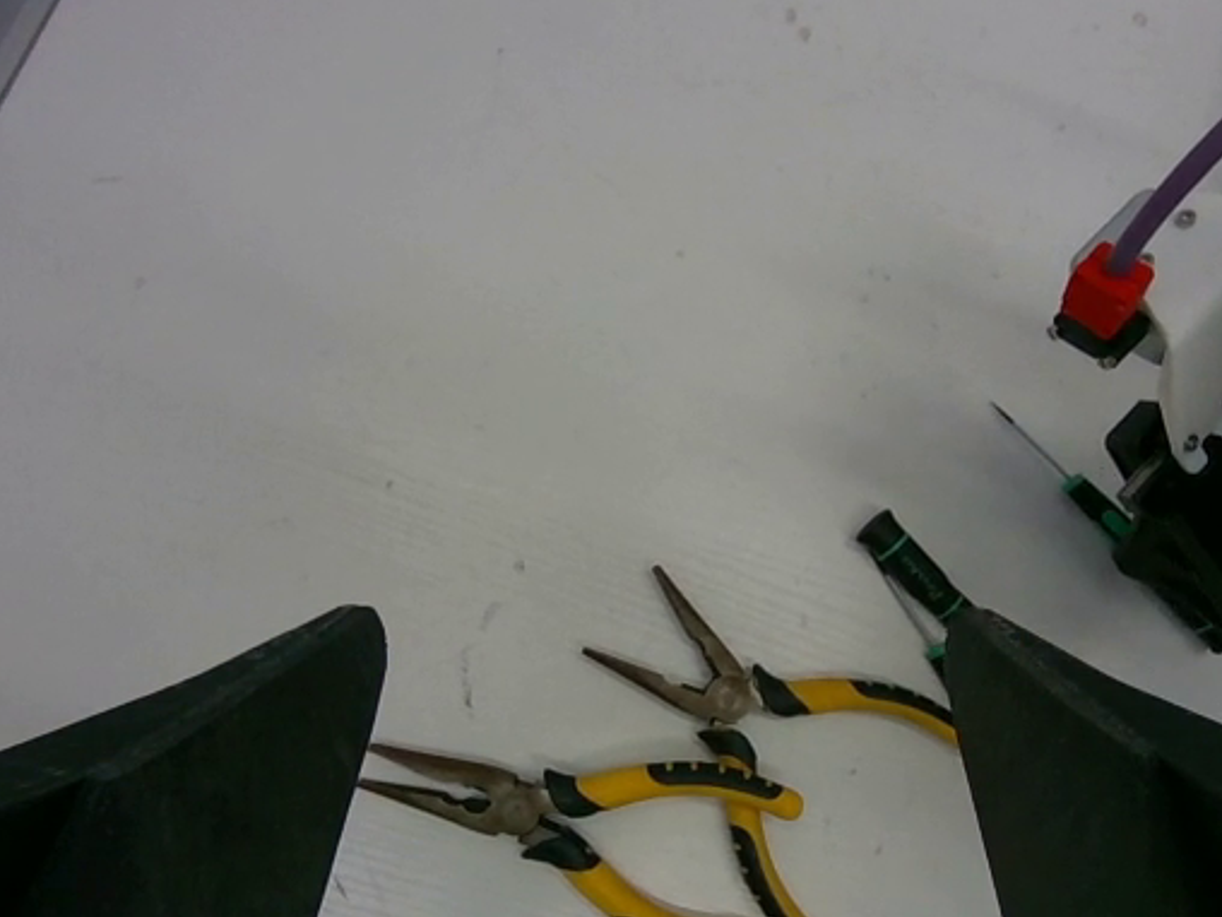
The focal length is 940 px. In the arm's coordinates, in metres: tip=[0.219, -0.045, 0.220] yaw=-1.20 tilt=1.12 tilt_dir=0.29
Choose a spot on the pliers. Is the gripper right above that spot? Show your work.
Pliers: at (518, 807)
Spot straight below the gripper: (600, 699)
Gap right in the picture ~ -0.030 m
Gap up in the picture ~ -0.040 m
Picture right, in the arm's axes = (cos(yaw), sin(yaw)) = (cos(-1.20), sin(-1.20)) = (0.362, -0.932)
Picture up, in the arm's axes = (-sin(yaw), cos(yaw)) = (0.932, 0.362)
Move = gap right * picture right + gap up * picture up = -0.030 * (0.362, -0.932) + (-0.040) * (0.932, 0.362) = (-0.048, 0.013) m
Target = tip + move = (0.219, -0.045) + (-0.048, 0.013) = (0.171, -0.032) m
Distance to move = sqrt((-0.048)**2 + 0.013**2) = 0.050 m
Lined up (within 0.02 m)? 0.050 >= 0.02, so no
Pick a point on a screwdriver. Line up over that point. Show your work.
Screwdriver: at (1095, 506)
Spot straight below the gripper: (600, 699)
Gap right in the picture ~ 0.213 m
Gap up in the picture ~ 0.082 m
Picture right, in the arm's axes = (cos(yaw), sin(yaw)) = (cos(-1.20), sin(-1.20)) = (0.362, -0.932)
Picture up, in the arm's axes = (-sin(yaw), cos(yaw)) = (0.932, 0.362)
Move = gap right * picture right + gap up * picture up = 0.213 * (0.362, -0.932) + 0.082 * (0.932, 0.362) = (0.154, -0.169) m
Target = tip + move = (0.219, -0.045) + (0.154, -0.169) = (0.373, -0.214) m
Distance to move = sqrt(0.154**2 + (-0.169)**2) = 0.229 m
Lined up before the move (within 0.02 m)? 0.229 >= 0.02, so no
